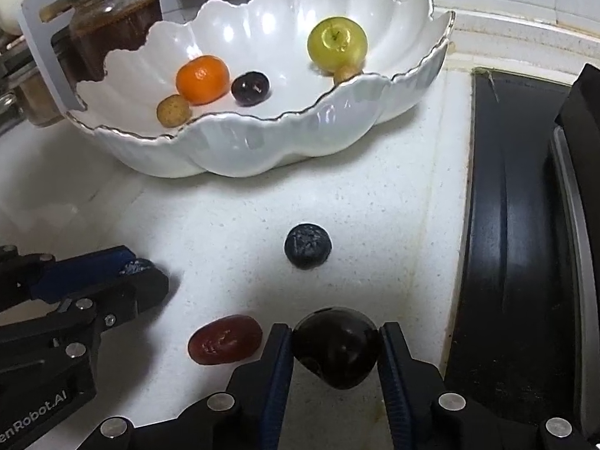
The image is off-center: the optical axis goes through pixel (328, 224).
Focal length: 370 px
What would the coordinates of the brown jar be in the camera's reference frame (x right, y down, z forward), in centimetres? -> (-20.6, -21.4, 24.9)
